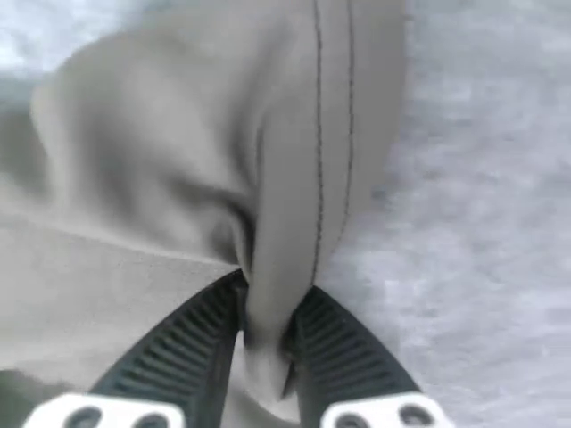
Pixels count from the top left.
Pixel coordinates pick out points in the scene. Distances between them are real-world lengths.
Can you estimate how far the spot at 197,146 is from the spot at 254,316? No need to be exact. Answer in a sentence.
The actual distance between the spot at 254,316 and the spot at 197,146 is close to 54 mm.
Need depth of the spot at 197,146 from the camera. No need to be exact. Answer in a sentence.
In camera coordinates, the spot at 197,146 has a depth of 110 mm.
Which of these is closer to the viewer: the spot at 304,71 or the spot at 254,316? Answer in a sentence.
In this photo, of the spot at 304,71 and the spot at 254,316, the one closer to the camera is the spot at 304,71.
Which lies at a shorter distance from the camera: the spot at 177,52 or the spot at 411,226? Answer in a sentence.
In this photo, of the spot at 177,52 and the spot at 411,226, the one closer to the camera is the spot at 177,52.
